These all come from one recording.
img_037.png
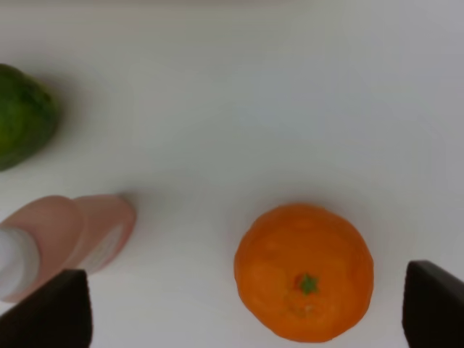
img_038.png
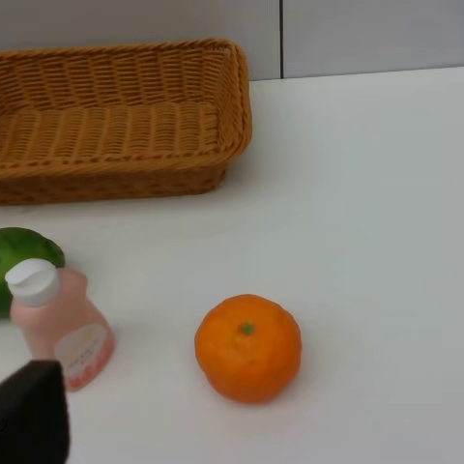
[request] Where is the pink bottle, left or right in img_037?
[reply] left
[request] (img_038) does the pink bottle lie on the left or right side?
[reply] left
